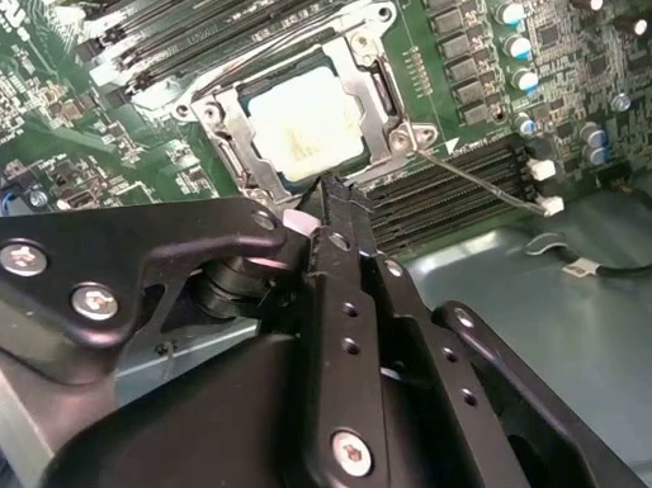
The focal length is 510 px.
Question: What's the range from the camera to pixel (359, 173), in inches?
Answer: 9.1 inches.

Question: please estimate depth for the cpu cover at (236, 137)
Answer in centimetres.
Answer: 21.8 centimetres.

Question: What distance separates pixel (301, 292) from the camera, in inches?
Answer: 4.0 inches.

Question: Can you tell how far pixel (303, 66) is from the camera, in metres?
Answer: 0.205 metres.

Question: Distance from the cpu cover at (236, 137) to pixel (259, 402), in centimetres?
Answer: 16.5 centimetres.

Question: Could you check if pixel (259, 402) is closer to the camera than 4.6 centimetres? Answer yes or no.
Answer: No.

